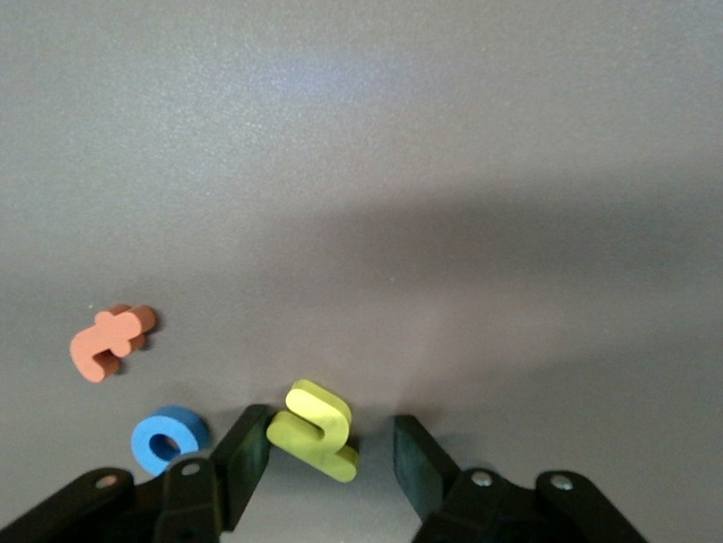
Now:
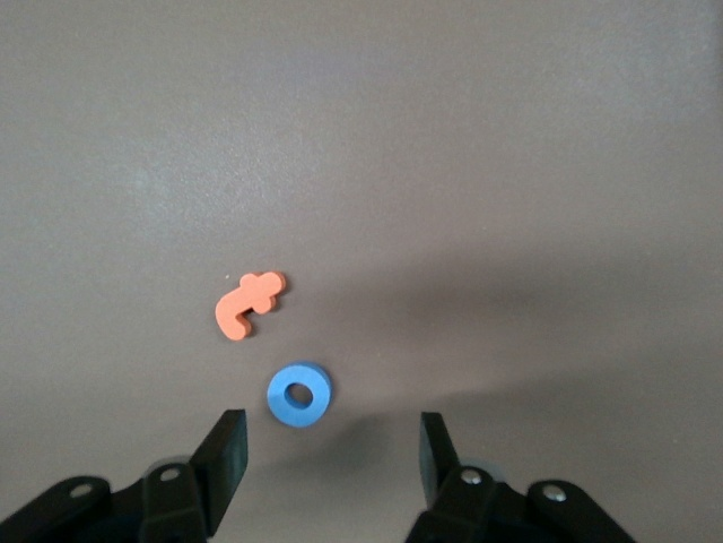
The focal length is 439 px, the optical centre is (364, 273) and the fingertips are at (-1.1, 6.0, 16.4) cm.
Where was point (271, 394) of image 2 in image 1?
[135, 444]
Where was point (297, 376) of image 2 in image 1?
[162, 427]
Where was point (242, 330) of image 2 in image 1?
[100, 372]
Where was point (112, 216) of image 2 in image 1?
out of view
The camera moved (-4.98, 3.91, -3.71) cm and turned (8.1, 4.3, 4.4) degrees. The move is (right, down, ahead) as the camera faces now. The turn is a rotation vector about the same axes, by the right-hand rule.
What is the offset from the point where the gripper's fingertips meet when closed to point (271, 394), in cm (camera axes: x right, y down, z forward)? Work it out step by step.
Match in image 1: (135, 444)
Lens distortion: small
Without the rotation = (135, 444) rotated by (-8.1, -4.3, -4.4) degrees = (90, 551)
Disparity in x = 90 - 271 = -181 px
Pixels from centre = 90 - 364 = -274 px
Depth = (focal length * move right - pixels from centre * move ahead) / disparity = (439 * (-4.98) - (-274) * (-3.71)) / (-181) = (-2186.22 - 1016.54) / (-181) = -3202.76 / (-181) = 17.7 cm
Right of the camera = (x - centre x) * depth / focal length = (271 - 364) * 17.7 / 439 = -3.7 cm
Down from the camera = (y - centre y) * depth / focal length = (394 - 273) * 17.7 / 439 = 4.9 cm
Offset = (right, down, depth) - fingertips = (-3.7, 4.9, 17.7) - (-1.1, 6.0, 16.4) = (-2.6, -1.1, 1.3) cm
Would closing now pinch that exact spot? maybe
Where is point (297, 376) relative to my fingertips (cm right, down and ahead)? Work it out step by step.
Match in image 1: (162, 427)
Lens distortion: small
Without the rotation = (162, 427) rotated by (-8.1, -4.3, -4.4) degrees = (122, 527)
Disparity in x = 122 - 297 = -175 px
Pixels from centre = 122 - 364 = -242 px
Depth = (focal length * move right - pixels from centre * move ahead) / disparity = (439 * (-4.98) - (-242) * (-3.71)) / (-175) = (-2186.22 - 897.82) / (-175) = -3084.04 / (-175) = 17.6 cm
Right of the camera = (x - centre x) * depth / focal length = (297 - 364) * 17.6 / 439 = -2.7 cm
Down from the camera = (y - centre y) * depth / focal length = (376 - 273) * 17.6 / 439 = 4.1 cm
Offset = (right, down, depth) - fingertips = (-2.7, 4.1, 17.6) - (-1.1, 6.0, 16.4) = (-1.6, -1.9, 1.2) cm
Would closing now pinch that exact spot? no
